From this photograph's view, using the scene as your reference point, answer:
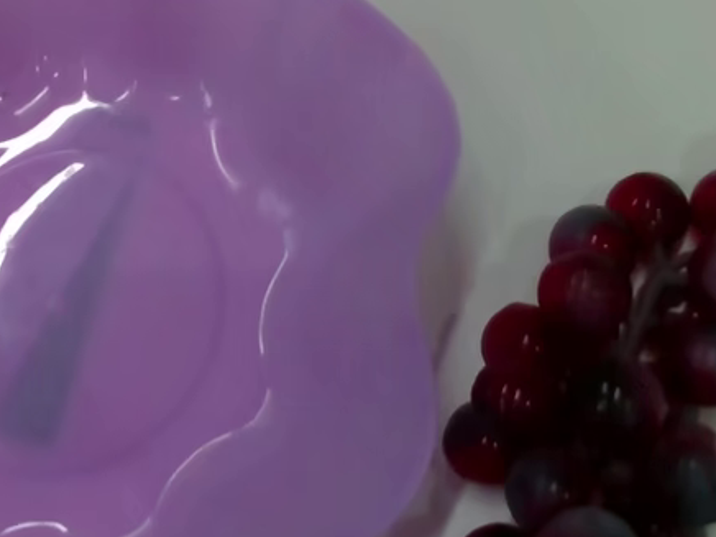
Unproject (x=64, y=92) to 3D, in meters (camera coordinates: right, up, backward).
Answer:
(-0.088, 0.053, -0.296)

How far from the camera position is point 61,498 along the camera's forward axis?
271 millimetres

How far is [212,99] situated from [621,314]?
0.129 metres

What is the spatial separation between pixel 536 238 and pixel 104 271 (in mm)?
124

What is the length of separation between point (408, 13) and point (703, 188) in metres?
0.102

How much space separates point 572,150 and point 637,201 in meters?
0.025

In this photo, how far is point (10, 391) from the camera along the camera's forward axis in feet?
0.920

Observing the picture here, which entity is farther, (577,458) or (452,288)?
(452,288)

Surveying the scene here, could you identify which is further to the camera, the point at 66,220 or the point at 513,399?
the point at 66,220

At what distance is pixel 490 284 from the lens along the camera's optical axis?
0.922 feet

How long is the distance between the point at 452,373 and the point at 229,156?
0.089m

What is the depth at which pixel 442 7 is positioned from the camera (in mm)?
306

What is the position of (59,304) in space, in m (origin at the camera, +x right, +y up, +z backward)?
(-0.086, -0.010, -0.286)

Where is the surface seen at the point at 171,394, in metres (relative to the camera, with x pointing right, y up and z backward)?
(-0.052, -0.035, -0.275)

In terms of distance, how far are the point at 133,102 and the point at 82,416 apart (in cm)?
9.3

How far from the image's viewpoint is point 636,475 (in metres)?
0.237

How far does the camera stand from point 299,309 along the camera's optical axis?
0.270 metres

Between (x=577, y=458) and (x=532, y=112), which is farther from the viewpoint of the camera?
(x=532, y=112)

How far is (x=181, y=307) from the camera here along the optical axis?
28.2 cm

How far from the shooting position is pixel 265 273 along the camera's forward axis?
0.280 metres

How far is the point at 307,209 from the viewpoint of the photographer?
277mm
